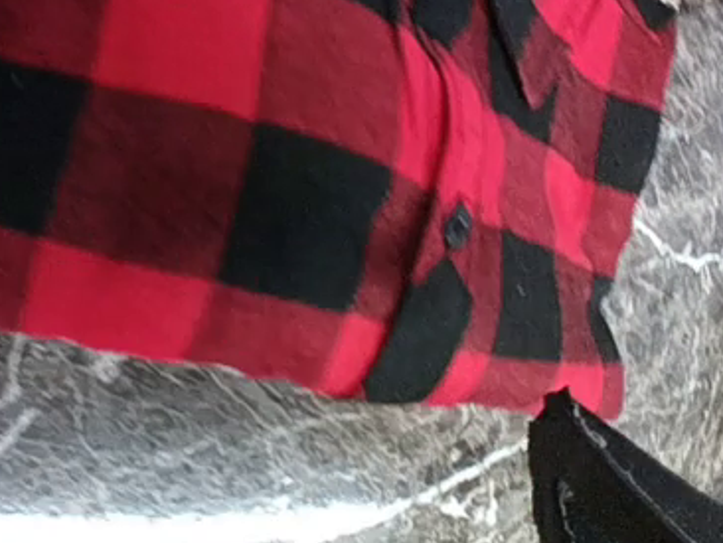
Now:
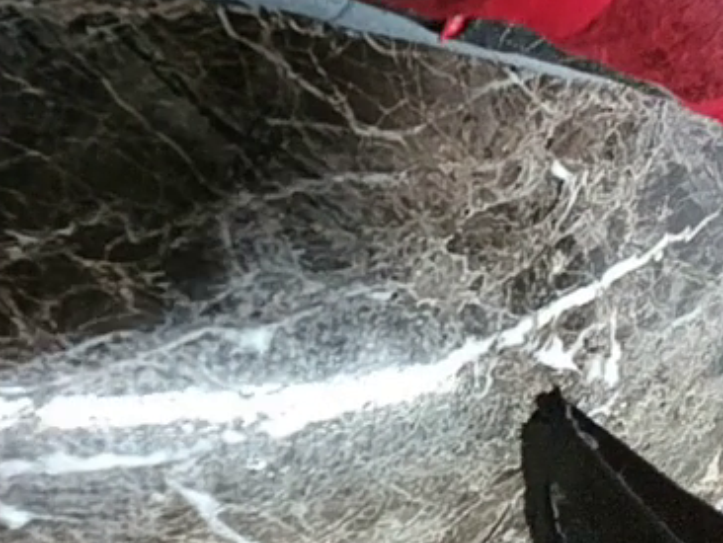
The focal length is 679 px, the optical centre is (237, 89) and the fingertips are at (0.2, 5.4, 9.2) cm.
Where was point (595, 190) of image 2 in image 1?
[480, 412]
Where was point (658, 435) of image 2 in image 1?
out of view
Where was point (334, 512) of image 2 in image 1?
out of view
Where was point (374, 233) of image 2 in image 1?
[346, 445]
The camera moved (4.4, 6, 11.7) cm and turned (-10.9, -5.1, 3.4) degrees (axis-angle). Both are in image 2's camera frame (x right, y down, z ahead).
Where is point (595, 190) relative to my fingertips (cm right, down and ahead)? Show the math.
Match in image 1: (480, 412)
Lens distortion: too large to triangulate
Depth ≈ 17.5 cm
Right of the camera ≈ 10.3 cm
Down from the camera ≈ 2.9 cm
Offset = (right, down, depth) − fingertips = (10.3, 2.9, 17.5) − (0.2, 5.4, 9.2) = (10.1, -2.5, 8.3) cm
Would the fingertips close on that exact spot? no
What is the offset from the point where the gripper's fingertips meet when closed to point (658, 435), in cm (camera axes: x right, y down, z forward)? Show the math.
Match in image 1: out of view, so can't triangulate
Depth ≈ 19.3 cm
Right of the camera ≈ 15.4 cm
Down from the camera ≈ 12.7 cm
Offset = (right, down, depth) − fingertips = (15.4, 12.7, 19.3) − (0.2, 5.4, 9.2) = (15.2, 7.3, 10.1) cm
Would the fingertips close on that exact spot? no
